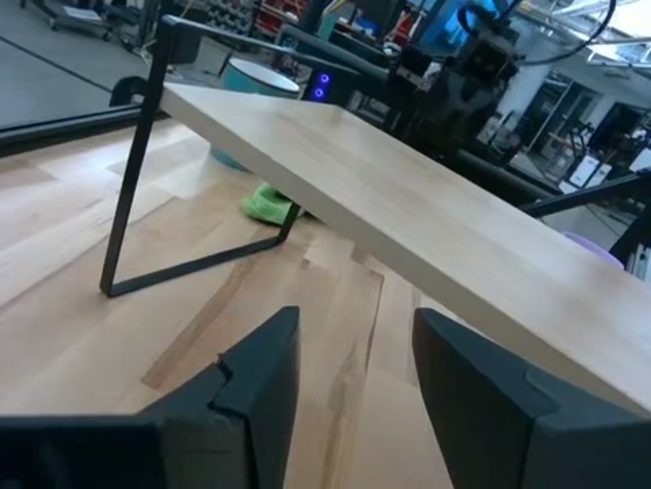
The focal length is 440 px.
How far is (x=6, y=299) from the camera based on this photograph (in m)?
0.282

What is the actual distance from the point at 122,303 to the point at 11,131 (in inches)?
10.40

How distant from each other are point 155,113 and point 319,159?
3.79 inches

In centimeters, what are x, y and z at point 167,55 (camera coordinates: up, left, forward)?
(9.8, 8.2, 22.7)

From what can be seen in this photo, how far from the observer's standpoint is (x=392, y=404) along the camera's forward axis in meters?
0.332

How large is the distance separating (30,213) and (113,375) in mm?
184

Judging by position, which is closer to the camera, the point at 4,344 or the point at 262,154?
the point at 262,154

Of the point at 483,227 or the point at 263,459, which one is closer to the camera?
the point at 263,459

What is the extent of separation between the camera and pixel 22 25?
8.571 ft

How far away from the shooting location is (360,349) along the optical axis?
14.54 inches

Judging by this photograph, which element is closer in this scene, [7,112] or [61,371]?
[61,371]

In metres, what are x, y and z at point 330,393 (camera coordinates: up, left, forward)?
(-0.108, -0.003, 0.318)

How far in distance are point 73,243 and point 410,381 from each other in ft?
0.974

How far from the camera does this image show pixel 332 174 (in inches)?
8.78

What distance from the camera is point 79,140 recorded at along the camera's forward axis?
492 mm

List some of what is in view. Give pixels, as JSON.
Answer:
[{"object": "shelf", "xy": [450, 190]}]

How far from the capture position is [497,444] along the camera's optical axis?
0.218 feet

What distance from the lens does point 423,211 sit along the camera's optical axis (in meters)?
0.230
